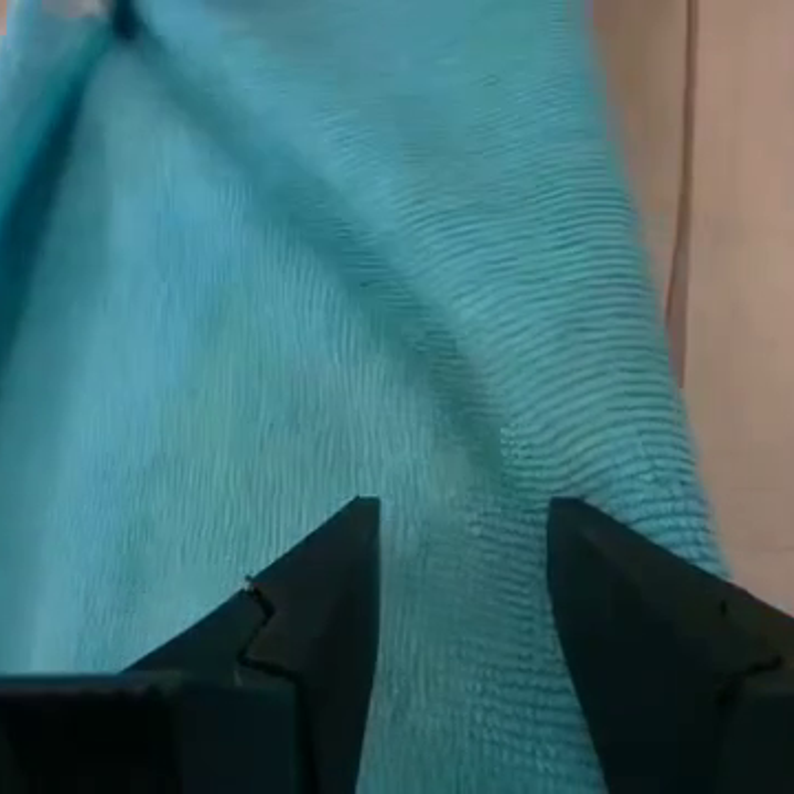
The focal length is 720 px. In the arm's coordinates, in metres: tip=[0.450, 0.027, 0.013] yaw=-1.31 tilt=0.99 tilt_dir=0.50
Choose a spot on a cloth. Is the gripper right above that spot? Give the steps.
Cloth: pixel (459, 550)
Spot straight below the gripper: (472, 535)
Offset right in the image ≈ -0.003 m
Offset up in the image ≈ -0.002 m
Image right, in the arm's axes = (cos(yaw), sin(yaw)) = (cos(-1.31), sin(-1.31)) = (0.258, -0.966)
Image up, in the arm's axes = (-sin(yaw), cos(yaw)) = (0.966, 0.258)
Move = offset right × image right + offset up × image up = -0.003 × (0.258, -0.966) + (-0.002) × (0.966, 0.258) = (-0.003, 0.002) m
Target = tip + move = (0.450, 0.027) + (-0.003, 0.002) = (0.447, 0.029) m
Length of the move = √((-0.003)² + 0.002²) = 0.004 m
Lined up (within 0.02 m)? 0.004 < 0.02, so yes
